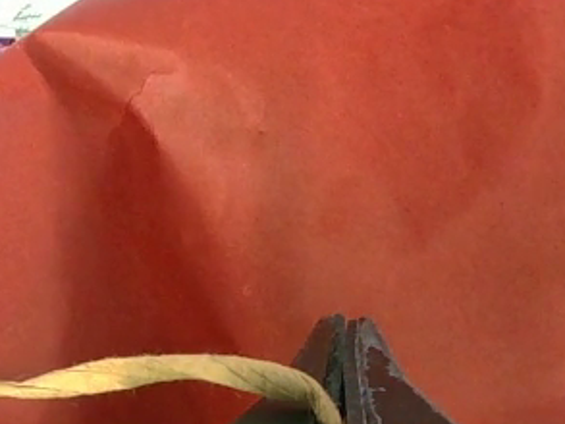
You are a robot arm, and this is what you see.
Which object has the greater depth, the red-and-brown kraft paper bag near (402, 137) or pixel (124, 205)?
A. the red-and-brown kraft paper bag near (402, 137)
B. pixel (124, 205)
A. the red-and-brown kraft paper bag near (402, 137)
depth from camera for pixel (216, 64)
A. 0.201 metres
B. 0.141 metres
A. 0.201 metres
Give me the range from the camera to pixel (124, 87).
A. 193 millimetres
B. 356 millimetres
A. 193 millimetres
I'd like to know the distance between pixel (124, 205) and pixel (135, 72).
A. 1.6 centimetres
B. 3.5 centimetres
B. 3.5 centimetres
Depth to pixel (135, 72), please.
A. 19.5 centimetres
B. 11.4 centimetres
A. 19.5 centimetres
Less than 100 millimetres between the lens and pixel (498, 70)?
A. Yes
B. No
B. No
